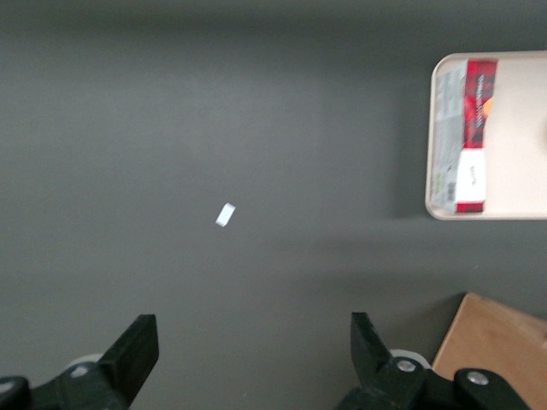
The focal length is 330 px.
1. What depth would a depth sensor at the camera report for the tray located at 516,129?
The camera is 21.4 inches from the tray located at 516,129.
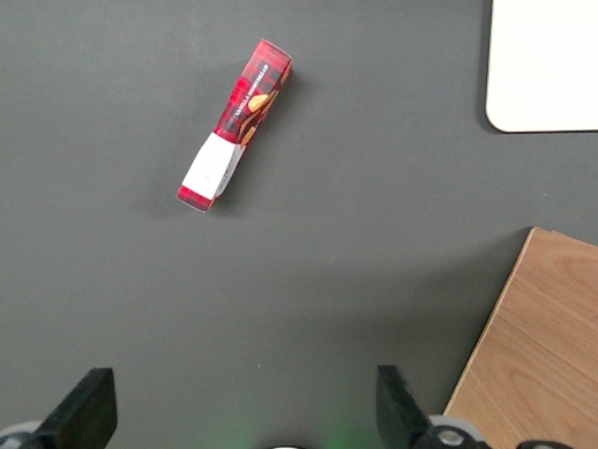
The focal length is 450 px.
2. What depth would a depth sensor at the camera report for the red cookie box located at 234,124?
The camera is 20.3 inches from the red cookie box located at 234,124.
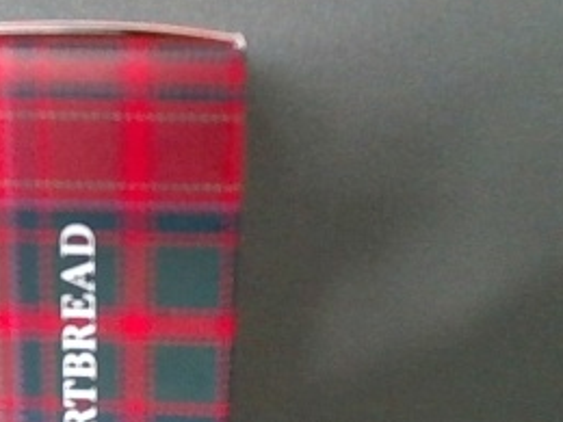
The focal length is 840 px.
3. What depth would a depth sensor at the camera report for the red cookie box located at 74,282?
The camera is 3.8 inches from the red cookie box located at 74,282.
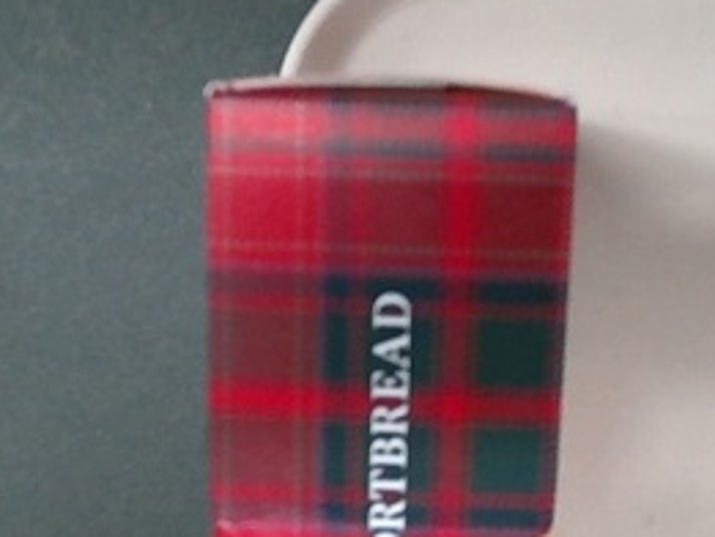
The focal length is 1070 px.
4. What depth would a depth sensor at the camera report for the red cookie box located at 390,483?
The camera is 4.6 inches from the red cookie box located at 390,483.
